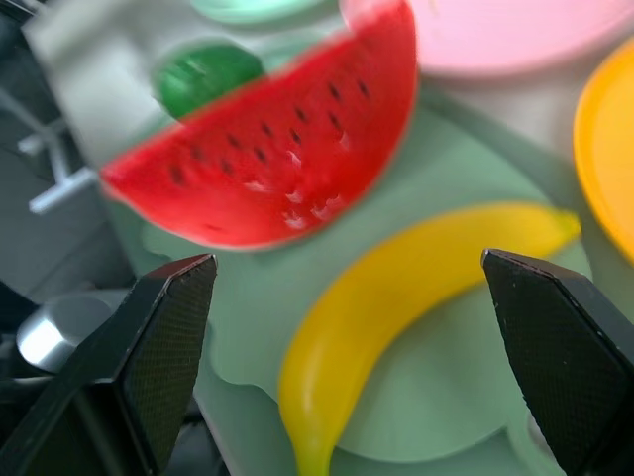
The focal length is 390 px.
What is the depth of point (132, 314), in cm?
6.5
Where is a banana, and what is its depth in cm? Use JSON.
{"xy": [331, 379], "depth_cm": 14.1}
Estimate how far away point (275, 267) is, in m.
0.197
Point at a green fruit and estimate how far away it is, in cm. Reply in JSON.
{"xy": [203, 73], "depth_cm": 23.2}
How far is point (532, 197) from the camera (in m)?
0.175
